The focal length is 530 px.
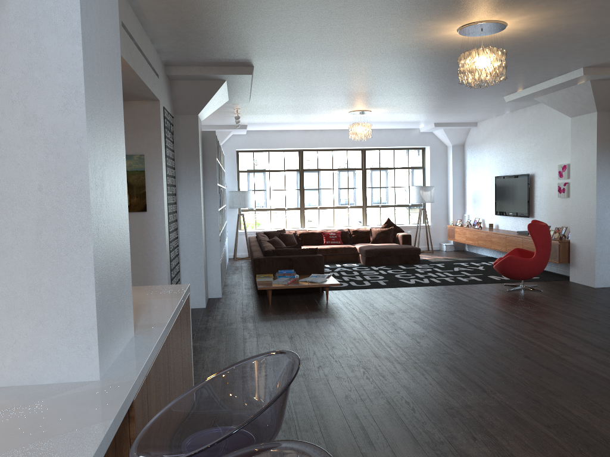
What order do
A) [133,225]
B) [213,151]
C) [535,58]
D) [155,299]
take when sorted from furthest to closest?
[213,151]
[535,58]
[133,225]
[155,299]

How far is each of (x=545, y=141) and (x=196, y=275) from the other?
6523 millimetres

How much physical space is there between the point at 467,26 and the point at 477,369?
3.05 metres

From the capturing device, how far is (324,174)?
42.7ft

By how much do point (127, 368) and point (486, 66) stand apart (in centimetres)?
420

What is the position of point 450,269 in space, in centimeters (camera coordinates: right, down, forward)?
(268, 76, 975)

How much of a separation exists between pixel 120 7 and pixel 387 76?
400 centimetres

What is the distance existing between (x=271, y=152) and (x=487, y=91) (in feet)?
19.4

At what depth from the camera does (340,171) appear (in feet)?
42.8

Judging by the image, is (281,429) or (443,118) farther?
(443,118)

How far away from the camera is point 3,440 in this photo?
54.5 inches

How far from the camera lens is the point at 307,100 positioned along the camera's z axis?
855 centimetres

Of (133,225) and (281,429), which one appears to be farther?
(133,225)

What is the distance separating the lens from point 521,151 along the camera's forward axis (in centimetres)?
1015

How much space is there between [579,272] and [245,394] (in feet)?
25.4

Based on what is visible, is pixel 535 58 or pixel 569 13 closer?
pixel 569 13

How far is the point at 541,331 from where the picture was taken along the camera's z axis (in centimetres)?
544

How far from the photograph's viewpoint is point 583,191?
7897mm

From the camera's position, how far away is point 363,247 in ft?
35.7

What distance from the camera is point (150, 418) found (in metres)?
2.07

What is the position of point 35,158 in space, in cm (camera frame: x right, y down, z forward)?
(-90, -23, 176)

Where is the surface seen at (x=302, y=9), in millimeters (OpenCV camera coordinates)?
(-22, -1794, 4318)

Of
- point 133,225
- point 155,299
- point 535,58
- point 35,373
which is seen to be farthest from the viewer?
point 535,58
